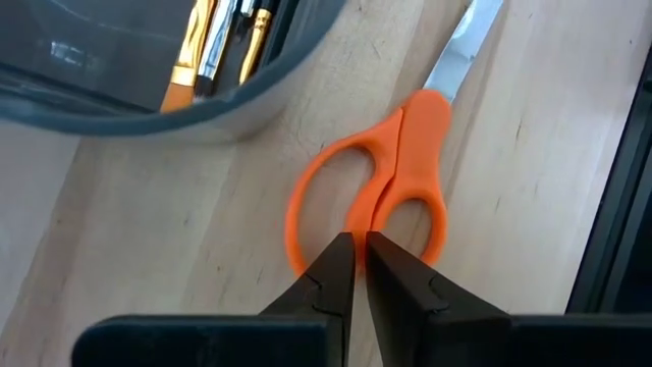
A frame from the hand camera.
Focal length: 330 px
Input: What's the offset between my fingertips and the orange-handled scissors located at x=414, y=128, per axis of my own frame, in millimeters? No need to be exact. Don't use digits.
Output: nineteen millimetres right, thirty-five millimetres up, seventeen millimetres forward
